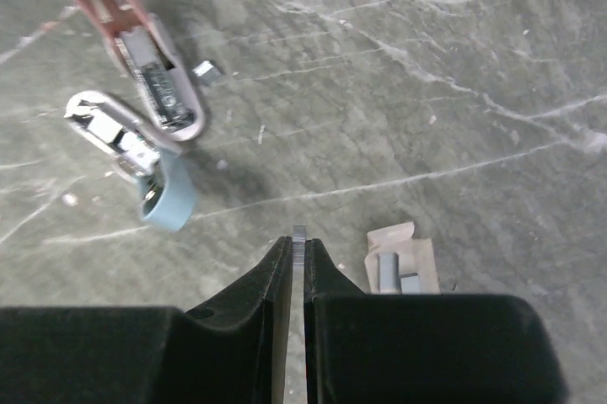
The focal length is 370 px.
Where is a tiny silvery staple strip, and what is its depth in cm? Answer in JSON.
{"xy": [140, 146], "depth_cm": 19.9}
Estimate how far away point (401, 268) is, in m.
0.225
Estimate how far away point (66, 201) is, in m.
0.221
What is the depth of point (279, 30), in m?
0.211
